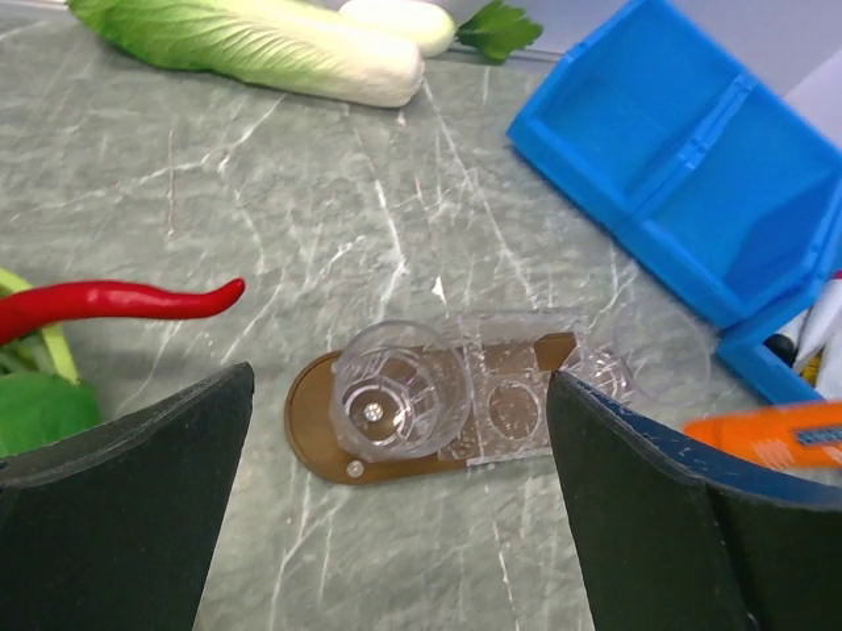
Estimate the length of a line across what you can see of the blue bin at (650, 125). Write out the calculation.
Physical size ≈ 31.5 cm
Edges: (575, 47), (817, 292)
Size in the image = √((817 − 575)² + (292 − 47)²) = 344 px
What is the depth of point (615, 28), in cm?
52.9
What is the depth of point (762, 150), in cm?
59.9
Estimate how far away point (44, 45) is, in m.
0.448
